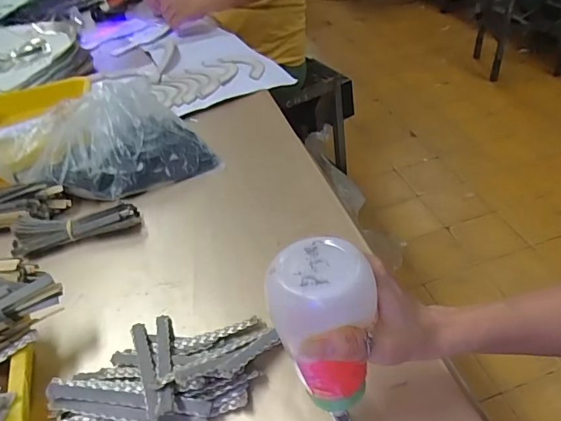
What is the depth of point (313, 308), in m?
0.269
